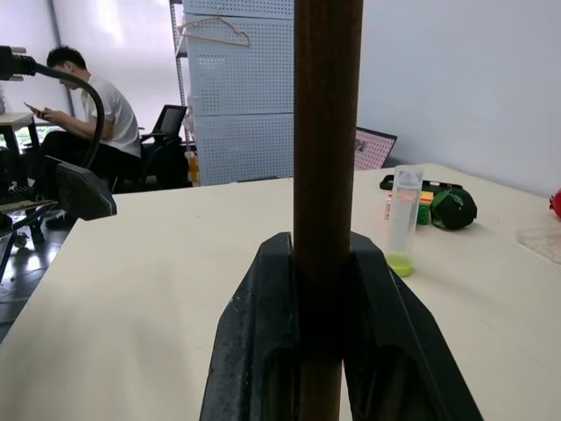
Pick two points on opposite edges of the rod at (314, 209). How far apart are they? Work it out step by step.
Actual size ≈ 1.1 cm
Edges: (294, 209), (350, 210)
Apparent size = √((350 − 294)² + (210 − 209)²) = 56 px
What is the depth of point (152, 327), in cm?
30.0
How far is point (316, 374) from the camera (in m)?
0.078
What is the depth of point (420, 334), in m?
0.061
